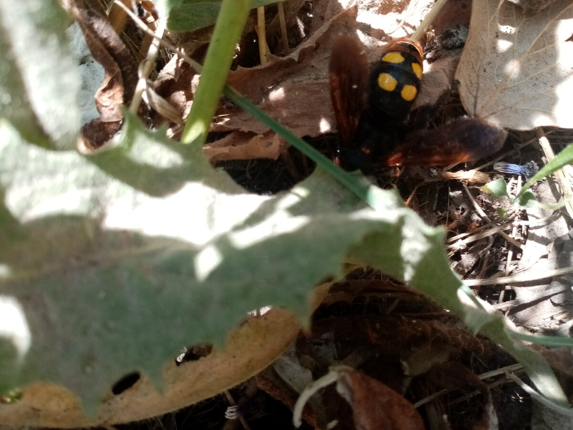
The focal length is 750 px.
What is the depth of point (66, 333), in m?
0.147
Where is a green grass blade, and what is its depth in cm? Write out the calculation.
Location: (307, 151)
Endpoints: (225, 89), (378, 203)
Apparent span = √((378 − 225)² + (203 − 89)²) = 191 px
Actual span ≈ 4.3 cm
Depth = focal length × actual span ÷ apparent span = 750 × 4.3 ÷ 191 = 16.9 cm
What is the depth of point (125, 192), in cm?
15.4
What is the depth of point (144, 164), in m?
0.156
